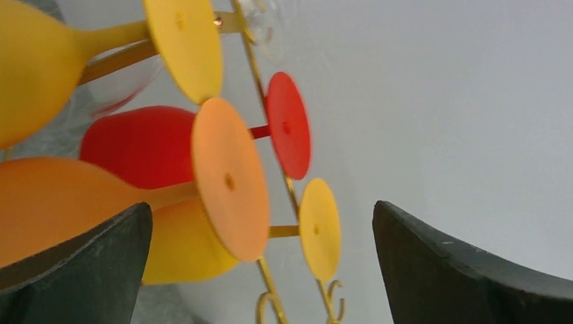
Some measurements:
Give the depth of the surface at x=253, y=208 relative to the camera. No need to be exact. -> Looks like 18 centimeters.
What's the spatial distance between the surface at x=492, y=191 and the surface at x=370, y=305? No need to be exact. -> It's about 27 centimeters.
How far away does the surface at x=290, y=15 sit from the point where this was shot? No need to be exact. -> The camera is 52 centimeters from the surface at x=290, y=15.
